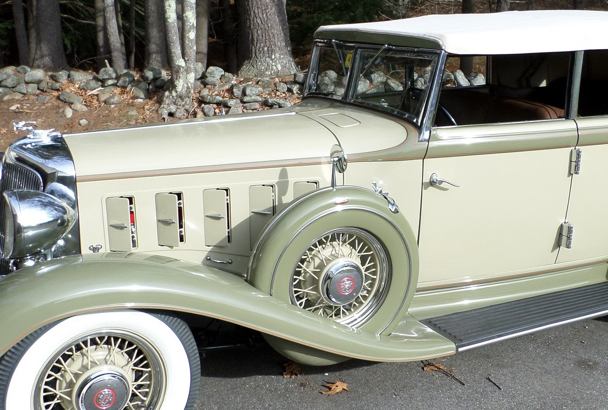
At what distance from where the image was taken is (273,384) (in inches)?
150

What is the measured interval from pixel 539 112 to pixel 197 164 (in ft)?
6.96

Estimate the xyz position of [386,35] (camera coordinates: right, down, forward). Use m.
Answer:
(0.52, -1.06, 4.09)

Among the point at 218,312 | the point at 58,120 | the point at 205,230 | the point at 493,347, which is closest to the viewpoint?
the point at 218,312

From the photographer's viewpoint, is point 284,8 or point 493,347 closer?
point 493,347

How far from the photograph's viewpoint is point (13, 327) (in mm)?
2762

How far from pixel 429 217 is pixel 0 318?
227 cm

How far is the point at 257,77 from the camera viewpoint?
1051 centimetres

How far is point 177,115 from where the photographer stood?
9.34 metres

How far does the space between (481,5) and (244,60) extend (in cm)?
1483

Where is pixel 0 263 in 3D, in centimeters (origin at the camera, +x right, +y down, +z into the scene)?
(-155, 30, 348)

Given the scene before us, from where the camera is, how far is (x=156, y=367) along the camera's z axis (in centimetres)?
308

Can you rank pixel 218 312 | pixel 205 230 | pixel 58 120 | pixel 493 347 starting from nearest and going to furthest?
pixel 218 312 → pixel 205 230 → pixel 493 347 → pixel 58 120

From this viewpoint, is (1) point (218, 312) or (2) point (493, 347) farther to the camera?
(2) point (493, 347)

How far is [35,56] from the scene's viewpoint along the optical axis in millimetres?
12205

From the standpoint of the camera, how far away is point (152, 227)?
3546 millimetres

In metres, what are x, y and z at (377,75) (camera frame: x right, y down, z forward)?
(0.47, -0.84, 4.23)

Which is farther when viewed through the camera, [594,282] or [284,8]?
[284,8]

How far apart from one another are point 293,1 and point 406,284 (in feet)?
43.5

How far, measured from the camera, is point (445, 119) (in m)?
4.03

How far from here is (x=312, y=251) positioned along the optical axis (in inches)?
139

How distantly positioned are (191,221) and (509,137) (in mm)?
1882

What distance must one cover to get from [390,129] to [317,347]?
4.35 ft
